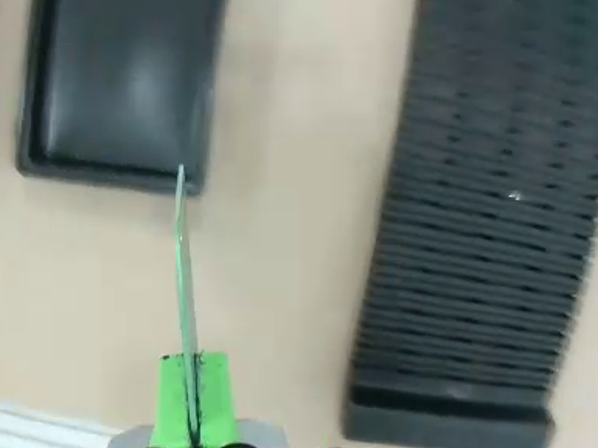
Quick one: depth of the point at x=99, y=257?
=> About 402 mm
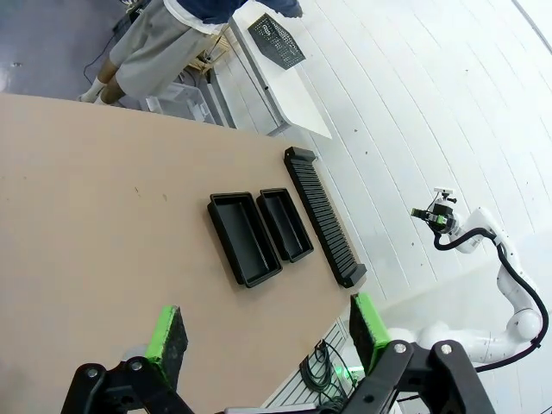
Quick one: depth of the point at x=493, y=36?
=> About 1433 mm
